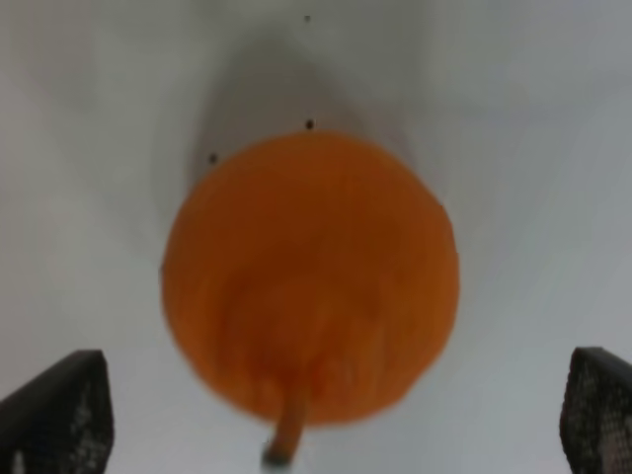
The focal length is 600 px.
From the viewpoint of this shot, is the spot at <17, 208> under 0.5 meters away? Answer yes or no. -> yes
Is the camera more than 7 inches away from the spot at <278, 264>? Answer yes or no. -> no
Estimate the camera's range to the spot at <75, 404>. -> about 11.1 centimeters
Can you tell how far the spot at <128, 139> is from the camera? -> about 19.4 centimeters
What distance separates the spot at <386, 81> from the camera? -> about 19.0 centimeters
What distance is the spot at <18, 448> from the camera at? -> about 9.2 centimeters
